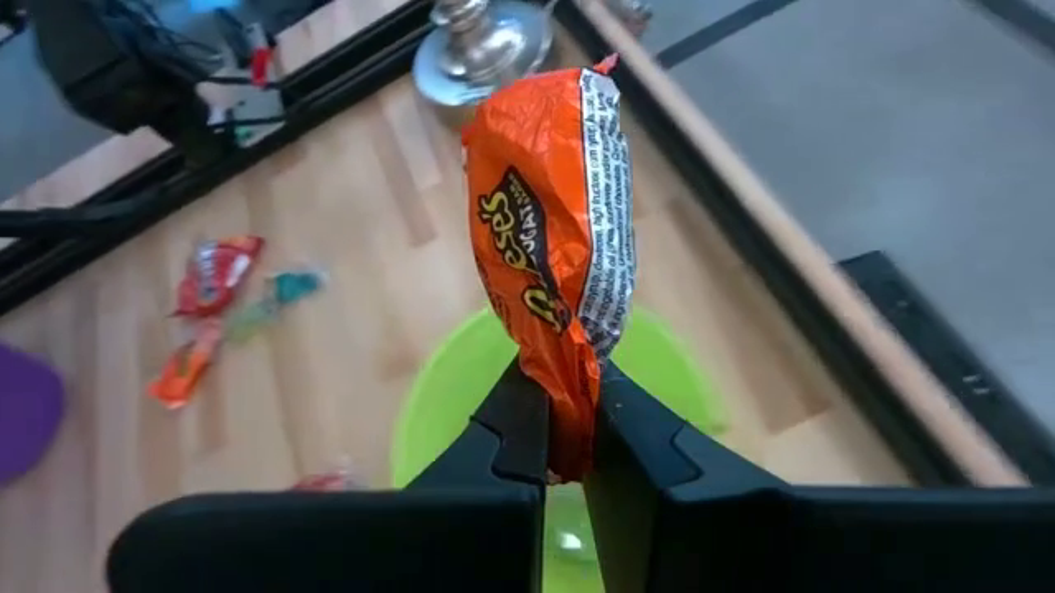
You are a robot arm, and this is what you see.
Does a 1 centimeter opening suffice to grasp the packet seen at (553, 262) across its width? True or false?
false

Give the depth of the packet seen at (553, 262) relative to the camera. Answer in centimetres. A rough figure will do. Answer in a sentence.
The camera is 9 centimeters from the packet seen at (553, 262).

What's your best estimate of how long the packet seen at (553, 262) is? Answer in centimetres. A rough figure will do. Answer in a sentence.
I make the packet seen at (553, 262) about 7 centimeters.

